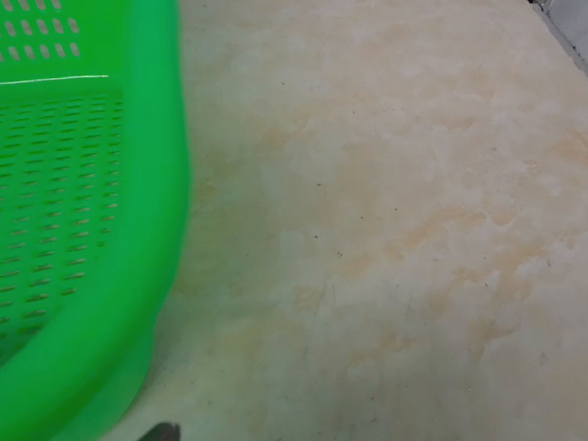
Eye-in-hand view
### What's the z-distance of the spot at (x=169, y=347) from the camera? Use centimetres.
The spot at (x=169, y=347) sits about 18.5 centimetres away.

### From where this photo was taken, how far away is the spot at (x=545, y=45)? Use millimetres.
About 277 millimetres.

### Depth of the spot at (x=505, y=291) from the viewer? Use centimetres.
Estimated at 18.3 centimetres.

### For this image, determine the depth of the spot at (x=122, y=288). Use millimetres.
It's roughly 93 millimetres from the lens.

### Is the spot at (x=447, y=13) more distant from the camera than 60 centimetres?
no

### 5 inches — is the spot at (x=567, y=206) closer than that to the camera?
no

